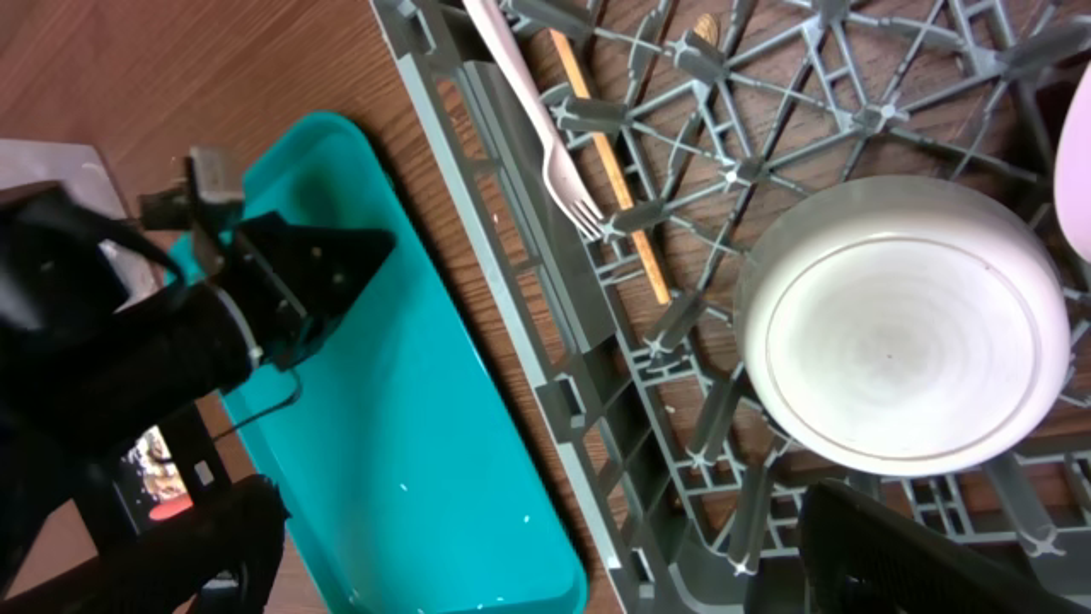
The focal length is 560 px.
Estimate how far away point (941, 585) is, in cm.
6.3
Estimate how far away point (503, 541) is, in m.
0.422
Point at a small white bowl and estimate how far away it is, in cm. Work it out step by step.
Pixel: (904, 318)
Opposite edges: (901, 176), (901, 474)
Size in pixels = 474 - 176 = 298 px
Real size ≈ 10.8 cm
Distance from the camera = focal length · real size / size in pixels = 560 · 10.8 / 298 = 20.3 cm
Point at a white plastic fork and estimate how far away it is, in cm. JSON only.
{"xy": [563, 179], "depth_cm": 30.3}
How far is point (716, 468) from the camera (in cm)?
32.0
